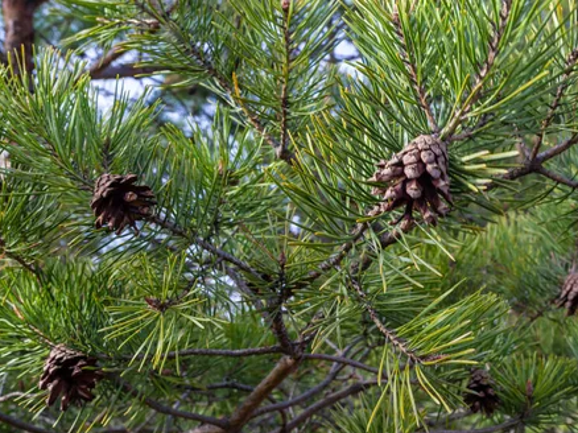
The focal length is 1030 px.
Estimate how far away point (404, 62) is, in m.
0.60
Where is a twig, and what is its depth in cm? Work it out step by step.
Location: (413, 73)
Edges: (393, 13), (434, 132)
Size in the image = √((434 − 393)² + (132 − 13)²) = 126 px
Real size ≈ 7.3 cm
Distance from the camera = focal length × real size / size in the image = 1030 × 7.3 / 126 = 59.7 cm
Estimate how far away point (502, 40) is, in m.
0.56
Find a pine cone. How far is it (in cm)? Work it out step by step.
Location: (416, 181)
Edges: (401, 226), (430, 136)
Size in the image = √((430 − 401)² + (226 − 136)²) = 95 px
Real size ≈ 5.1 cm
Distance from the camera = focal length × real size / size in the image = 1030 × 5.1 / 95 = 55.3 cm
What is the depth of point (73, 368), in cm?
71.9
